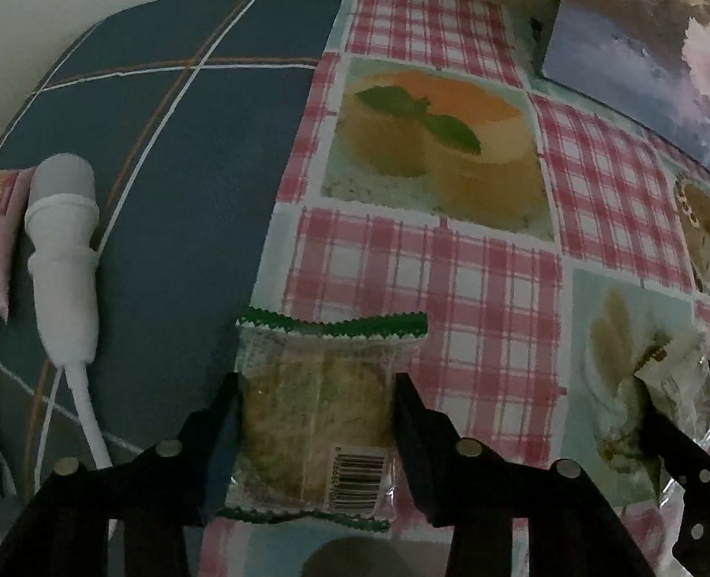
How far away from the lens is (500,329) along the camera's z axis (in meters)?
0.14

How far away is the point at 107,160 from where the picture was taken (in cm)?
15.7

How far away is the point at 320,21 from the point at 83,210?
206 mm

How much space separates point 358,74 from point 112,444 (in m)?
0.23

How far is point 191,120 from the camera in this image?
0.544 ft

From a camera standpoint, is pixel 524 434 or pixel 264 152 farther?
pixel 264 152

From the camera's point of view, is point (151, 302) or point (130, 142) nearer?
point (151, 302)

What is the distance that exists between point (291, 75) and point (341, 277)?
13.1cm

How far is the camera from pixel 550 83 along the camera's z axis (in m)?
0.19

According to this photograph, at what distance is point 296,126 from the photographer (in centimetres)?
16.4

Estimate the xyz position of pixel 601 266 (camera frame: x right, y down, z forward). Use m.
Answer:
(0.128, -0.011, 0.148)

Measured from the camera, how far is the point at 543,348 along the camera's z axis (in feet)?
0.44

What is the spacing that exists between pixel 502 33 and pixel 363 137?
185mm

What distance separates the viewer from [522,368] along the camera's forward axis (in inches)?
5.18

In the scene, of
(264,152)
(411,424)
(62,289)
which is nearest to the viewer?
(411,424)

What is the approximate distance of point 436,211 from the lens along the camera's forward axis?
151 mm

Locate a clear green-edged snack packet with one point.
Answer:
[319,414]

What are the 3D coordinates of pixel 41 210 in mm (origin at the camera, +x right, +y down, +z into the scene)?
(-139, -37, 108)
